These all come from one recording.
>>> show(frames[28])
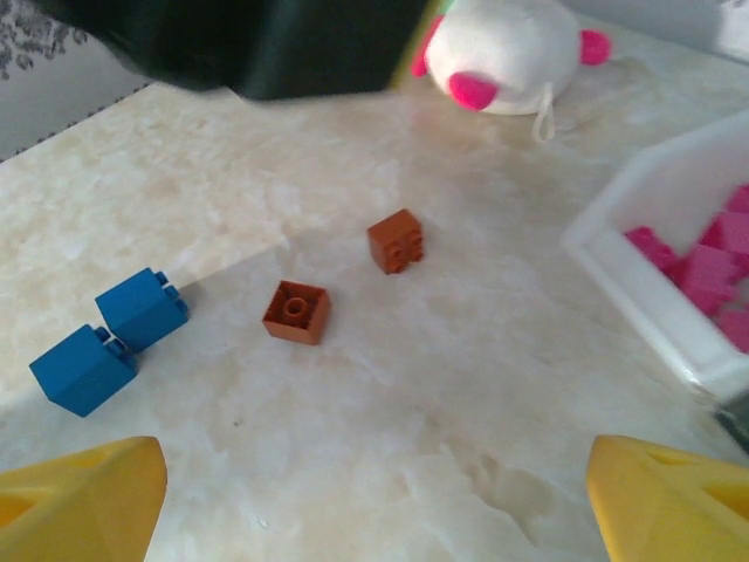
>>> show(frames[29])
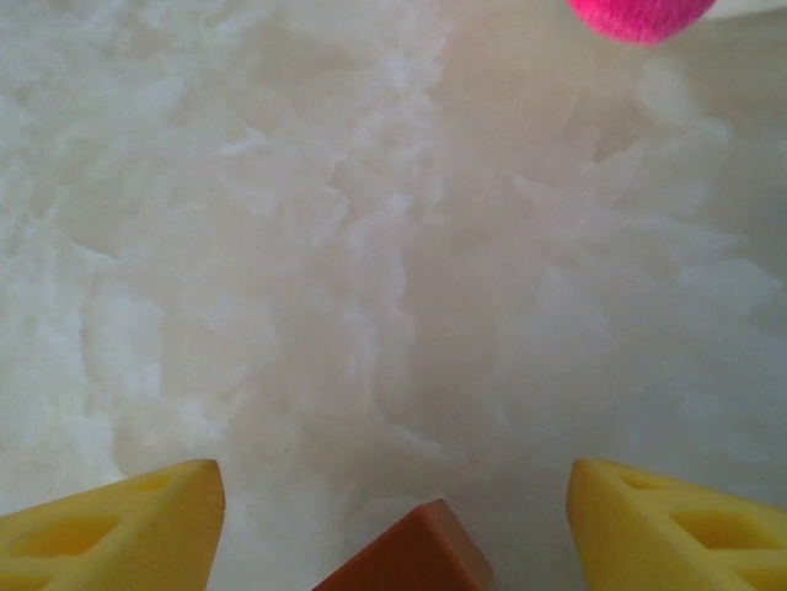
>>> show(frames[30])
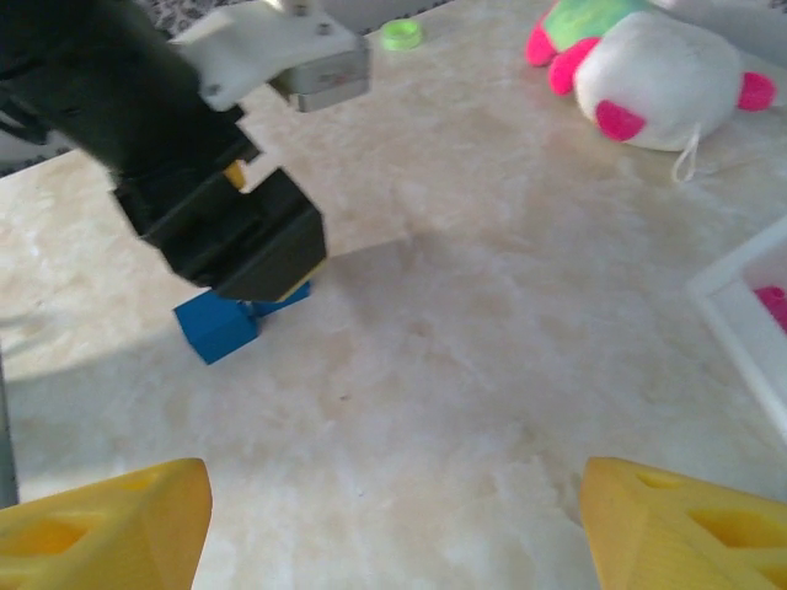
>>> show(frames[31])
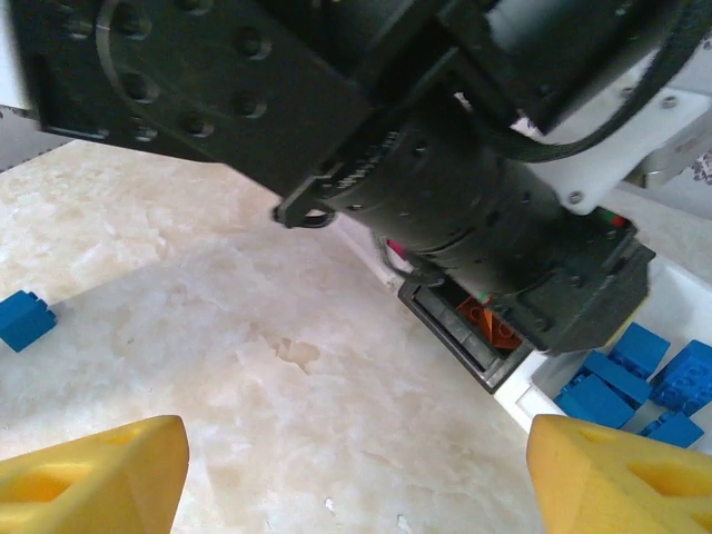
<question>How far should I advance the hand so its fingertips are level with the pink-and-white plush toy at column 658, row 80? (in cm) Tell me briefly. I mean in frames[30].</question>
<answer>About 31.3 cm.</answer>
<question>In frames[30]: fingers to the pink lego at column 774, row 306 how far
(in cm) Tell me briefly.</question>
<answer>Roughly 30.4 cm.</answer>
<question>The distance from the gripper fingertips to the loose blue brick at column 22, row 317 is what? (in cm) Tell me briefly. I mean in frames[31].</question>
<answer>About 40.9 cm straight-line.</answer>
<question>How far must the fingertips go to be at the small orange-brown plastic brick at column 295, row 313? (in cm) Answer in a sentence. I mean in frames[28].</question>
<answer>Distance is 20.7 cm.</answer>
